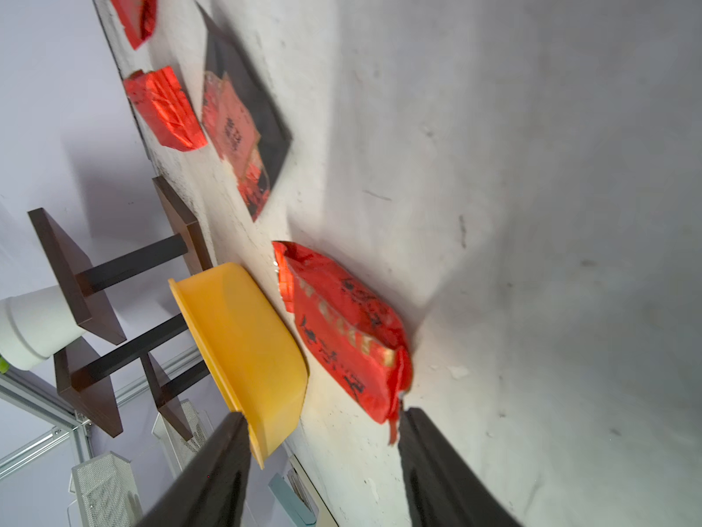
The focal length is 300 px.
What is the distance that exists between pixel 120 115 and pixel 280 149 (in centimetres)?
42.7

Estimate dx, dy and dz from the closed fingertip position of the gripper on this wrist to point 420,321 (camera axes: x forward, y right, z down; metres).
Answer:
(0.026, 0.036, -0.027)

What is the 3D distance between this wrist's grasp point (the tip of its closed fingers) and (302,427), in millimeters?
350

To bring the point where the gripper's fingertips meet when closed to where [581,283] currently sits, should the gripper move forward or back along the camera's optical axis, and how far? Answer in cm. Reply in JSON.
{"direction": "back", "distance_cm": 2.2}

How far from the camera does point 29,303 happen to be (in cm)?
33.5

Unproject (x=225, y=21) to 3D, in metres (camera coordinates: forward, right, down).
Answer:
(0.137, -0.062, -0.111)

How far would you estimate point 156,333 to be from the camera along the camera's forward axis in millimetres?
498

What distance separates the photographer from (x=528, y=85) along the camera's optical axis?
65 mm

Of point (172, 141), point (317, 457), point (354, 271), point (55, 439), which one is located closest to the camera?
point (354, 271)

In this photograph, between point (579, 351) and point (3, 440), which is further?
point (3, 440)

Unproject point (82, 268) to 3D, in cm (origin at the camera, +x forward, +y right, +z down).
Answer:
(37.1, -37.1, 0.6)

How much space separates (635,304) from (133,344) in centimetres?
61.0

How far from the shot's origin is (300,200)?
15.4 centimetres

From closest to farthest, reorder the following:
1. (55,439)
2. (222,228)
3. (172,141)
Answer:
(172,141) → (222,228) → (55,439)

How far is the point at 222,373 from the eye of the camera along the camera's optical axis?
204mm

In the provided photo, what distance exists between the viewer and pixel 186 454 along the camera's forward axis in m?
0.624

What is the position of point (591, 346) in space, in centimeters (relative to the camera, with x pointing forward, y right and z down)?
(7.8, 5.8, 1.9)

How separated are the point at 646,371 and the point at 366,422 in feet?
0.541

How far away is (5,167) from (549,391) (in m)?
0.588

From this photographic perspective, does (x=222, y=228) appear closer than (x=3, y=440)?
Yes

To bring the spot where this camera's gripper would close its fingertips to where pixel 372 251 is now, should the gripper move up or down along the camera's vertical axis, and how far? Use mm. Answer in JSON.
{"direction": "up", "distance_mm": 53}

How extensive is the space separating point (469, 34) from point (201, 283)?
0.802 feet

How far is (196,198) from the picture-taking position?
0.329m

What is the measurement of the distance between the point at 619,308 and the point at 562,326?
13mm

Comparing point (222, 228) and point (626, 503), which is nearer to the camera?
point (626, 503)

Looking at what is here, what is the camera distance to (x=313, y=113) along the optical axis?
11.7 centimetres

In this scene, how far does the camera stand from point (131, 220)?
19.43 inches
